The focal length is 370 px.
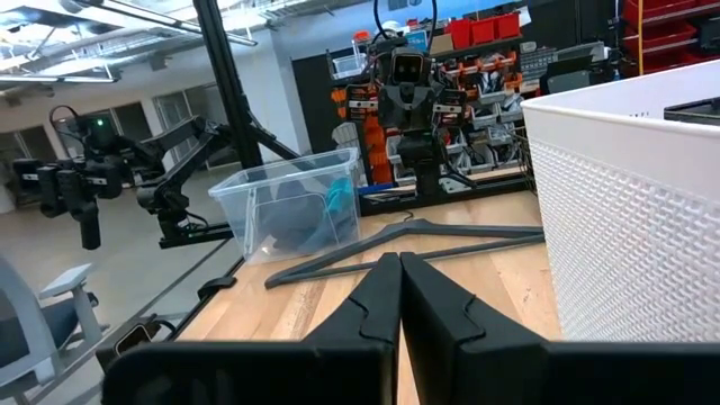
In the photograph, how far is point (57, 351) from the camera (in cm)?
120.0

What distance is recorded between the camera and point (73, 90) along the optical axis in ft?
16.845

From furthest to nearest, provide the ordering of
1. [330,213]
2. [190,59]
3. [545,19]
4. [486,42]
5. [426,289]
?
[190,59] → [545,19] → [486,42] → [330,213] → [426,289]

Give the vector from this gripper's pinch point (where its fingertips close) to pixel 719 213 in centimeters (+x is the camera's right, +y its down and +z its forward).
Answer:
(10.9, -1.6, 1.1)

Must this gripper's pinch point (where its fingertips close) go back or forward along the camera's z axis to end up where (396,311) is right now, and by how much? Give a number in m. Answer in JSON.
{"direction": "back", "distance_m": 0.041}

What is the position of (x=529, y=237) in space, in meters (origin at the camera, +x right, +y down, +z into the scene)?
(0.240, 0.047, 0.518)

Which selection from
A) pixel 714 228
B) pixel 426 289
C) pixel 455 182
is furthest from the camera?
pixel 455 182

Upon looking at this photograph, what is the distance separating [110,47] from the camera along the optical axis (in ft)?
16.730

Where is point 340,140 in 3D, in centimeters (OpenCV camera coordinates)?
(-17.6, -53.2, 298.6)

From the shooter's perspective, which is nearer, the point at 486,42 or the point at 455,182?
the point at 455,182

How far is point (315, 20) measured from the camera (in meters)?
5.188

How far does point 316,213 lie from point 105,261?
419.3 centimetres

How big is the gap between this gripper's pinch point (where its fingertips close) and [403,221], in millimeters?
593

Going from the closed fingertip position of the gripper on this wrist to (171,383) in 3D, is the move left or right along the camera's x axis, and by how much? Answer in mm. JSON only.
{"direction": "left", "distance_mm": 29}

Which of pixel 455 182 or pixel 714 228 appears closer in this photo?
pixel 714 228

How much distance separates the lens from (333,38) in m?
5.221

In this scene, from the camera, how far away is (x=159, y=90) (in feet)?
17.329

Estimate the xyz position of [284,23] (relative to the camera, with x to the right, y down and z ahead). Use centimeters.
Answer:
(-112.9, -264.0, 524.2)

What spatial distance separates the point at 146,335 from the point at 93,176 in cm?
47.2

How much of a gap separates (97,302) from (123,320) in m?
1.126

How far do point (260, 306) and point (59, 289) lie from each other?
112.3cm

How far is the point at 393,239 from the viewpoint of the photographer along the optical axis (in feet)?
2.089

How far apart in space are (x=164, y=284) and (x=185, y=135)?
2520 mm

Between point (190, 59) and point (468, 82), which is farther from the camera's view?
point (190, 59)

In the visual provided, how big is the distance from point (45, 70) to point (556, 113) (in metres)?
6.770

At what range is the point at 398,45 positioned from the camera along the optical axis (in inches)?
23.25

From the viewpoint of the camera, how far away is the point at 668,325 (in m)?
0.163
